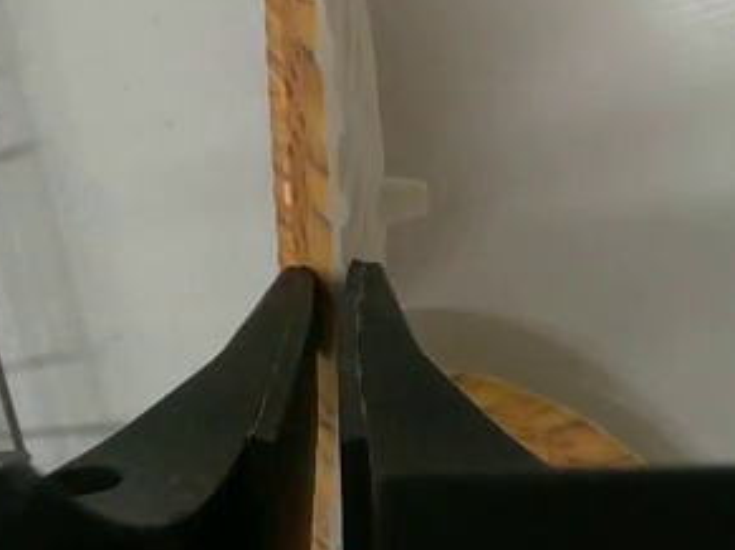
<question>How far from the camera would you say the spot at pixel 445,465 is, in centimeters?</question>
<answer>About 7.8 cm.</answer>
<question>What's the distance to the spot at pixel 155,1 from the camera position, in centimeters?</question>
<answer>About 33.0 cm.</answer>
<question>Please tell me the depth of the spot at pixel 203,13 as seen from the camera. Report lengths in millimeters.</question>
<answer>About 323 mm.</answer>
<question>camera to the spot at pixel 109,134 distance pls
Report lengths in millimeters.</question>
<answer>About 352 mm.</answer>
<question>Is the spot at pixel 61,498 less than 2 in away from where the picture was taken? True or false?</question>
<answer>True.</answer>
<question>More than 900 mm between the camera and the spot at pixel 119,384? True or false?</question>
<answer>False.</answer>
